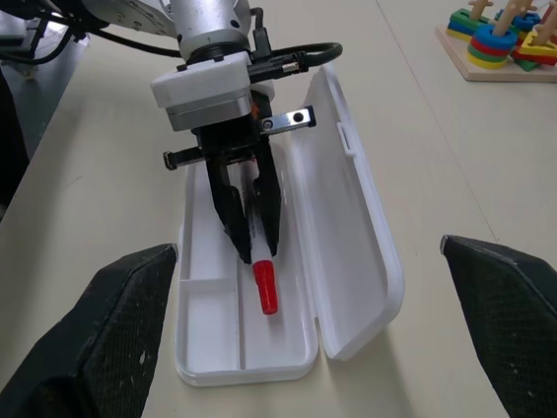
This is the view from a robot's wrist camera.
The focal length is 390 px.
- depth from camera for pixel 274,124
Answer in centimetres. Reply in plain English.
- 24.9 cm or so.
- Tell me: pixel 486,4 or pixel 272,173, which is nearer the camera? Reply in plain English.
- Should be pixel 272,173.
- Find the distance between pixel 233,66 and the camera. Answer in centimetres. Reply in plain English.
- It's about 18.2 cm away.
